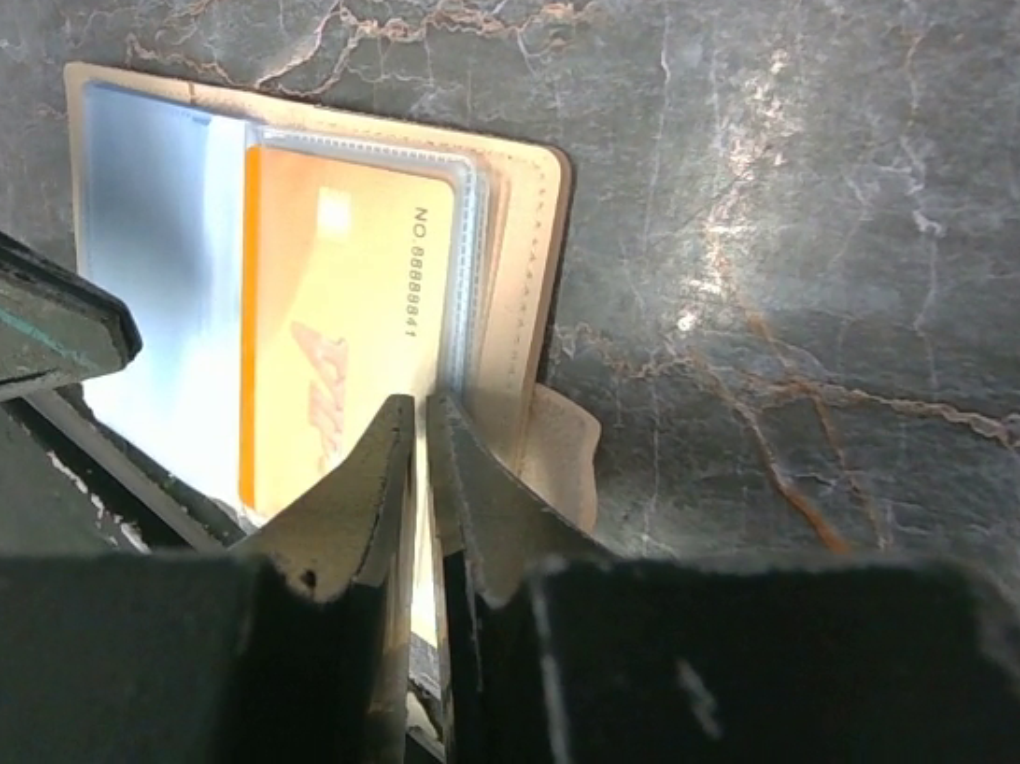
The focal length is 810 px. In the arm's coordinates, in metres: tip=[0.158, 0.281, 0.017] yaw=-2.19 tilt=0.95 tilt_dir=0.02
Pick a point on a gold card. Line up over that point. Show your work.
Gold card: pixel (348, 221)
Spot straight below the gripper: (455, 400)
Offset right in the image ~ -0.022 m
Offset up in the image ~ 0.034 m
Image right, in the arm's axes = (cos(yaw), sin(yaw)) = (cos(-2.19), sin(-2.19)) = (-0.580, -0.814)
Image up, in the arm's axes = (-sin(yaw), cos(yaw)) = (0.814, -0.580)
Move = offset right * image right + offset up * image up = -0.022 * (-0.580, -0.814) + 0.034 * (0.814, -0.580) = (0.040, -0.002) m
Goal = tip + move = (0.158, 0.281) + (0.040, -0.002) = (0.198, 0.279) m
Length of the move = sqrt(0.040**2 + (-0.002)**2) = 0.040 m
Lined up to begin with (within 0.02 m)? 0.040 >= 0.02, so no
